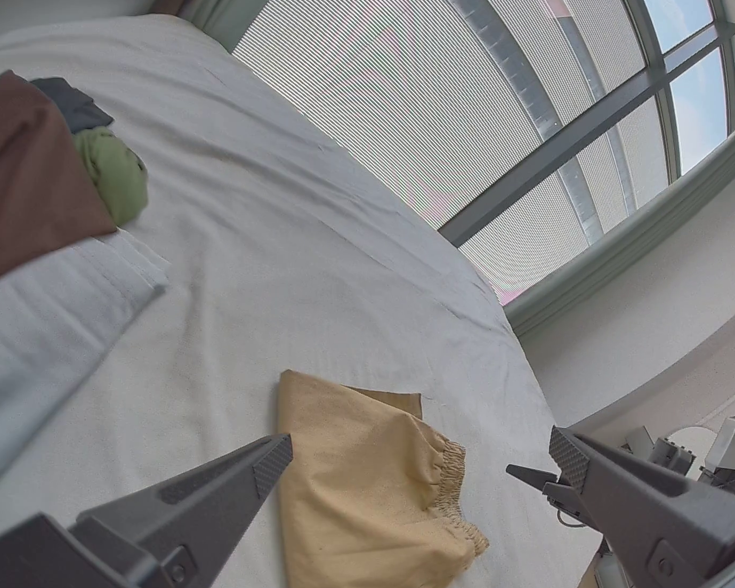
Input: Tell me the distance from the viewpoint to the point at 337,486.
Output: ~22.2 centimeters
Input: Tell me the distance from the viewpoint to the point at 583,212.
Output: ~131.5 centimeters
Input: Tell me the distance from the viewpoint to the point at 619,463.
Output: ~4.6 centimeters
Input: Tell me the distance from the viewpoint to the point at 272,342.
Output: ~31.0 centimeters
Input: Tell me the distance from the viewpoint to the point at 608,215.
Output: ~131.5 centimeters
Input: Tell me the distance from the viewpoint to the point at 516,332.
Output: ~182.1 centimeters
